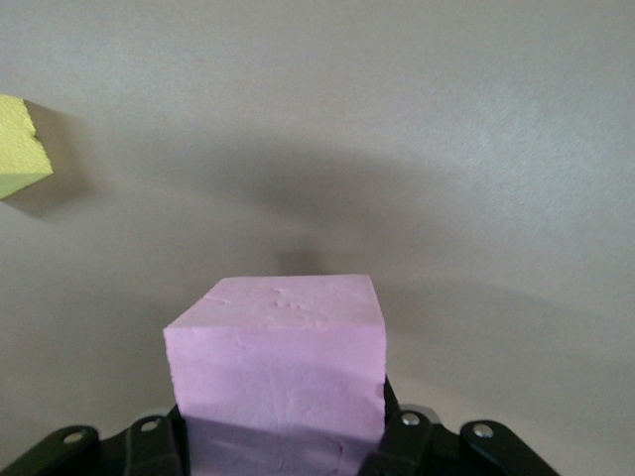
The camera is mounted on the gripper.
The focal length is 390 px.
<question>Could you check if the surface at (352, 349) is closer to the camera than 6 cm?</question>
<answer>No</answer>
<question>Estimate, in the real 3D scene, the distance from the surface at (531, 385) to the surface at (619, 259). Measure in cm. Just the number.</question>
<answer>9.1</answer>
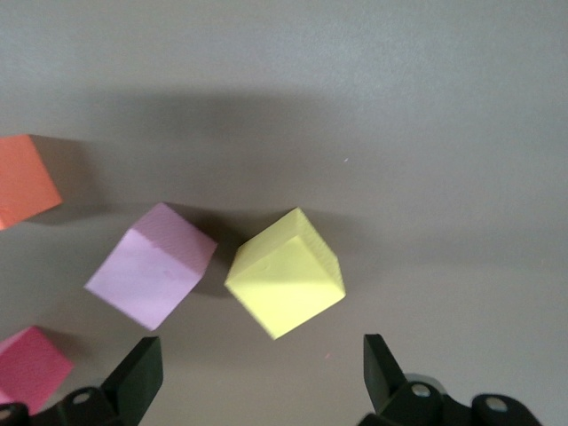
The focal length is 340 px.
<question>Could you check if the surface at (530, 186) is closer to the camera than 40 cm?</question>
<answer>Yes</answer>
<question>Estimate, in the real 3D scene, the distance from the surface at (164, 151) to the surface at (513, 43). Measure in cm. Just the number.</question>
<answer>26.3</answer>
